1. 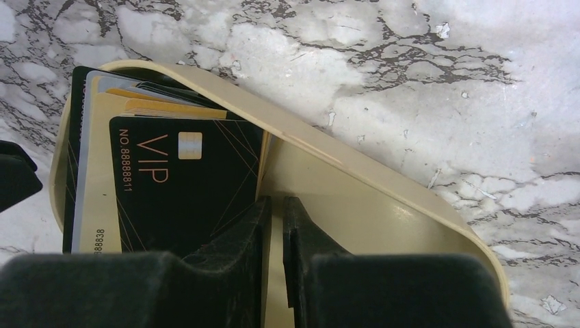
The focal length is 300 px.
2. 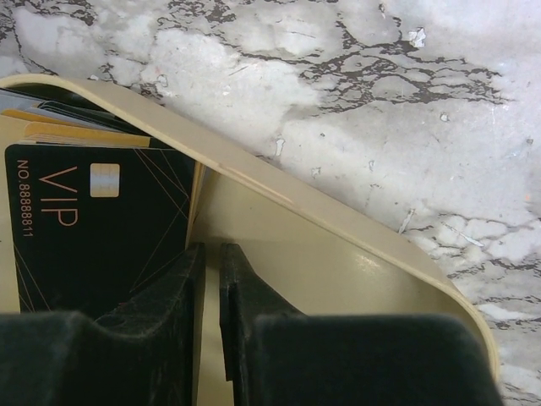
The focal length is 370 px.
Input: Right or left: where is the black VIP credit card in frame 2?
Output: left
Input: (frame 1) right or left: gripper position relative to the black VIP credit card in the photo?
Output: right
